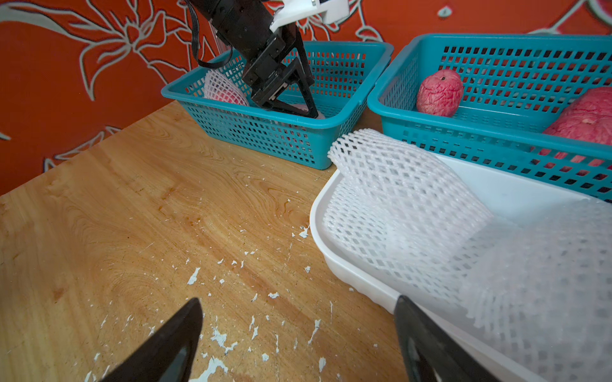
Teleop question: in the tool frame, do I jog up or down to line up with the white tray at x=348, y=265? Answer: Down.
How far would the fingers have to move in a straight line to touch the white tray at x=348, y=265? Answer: 0.087 meters.
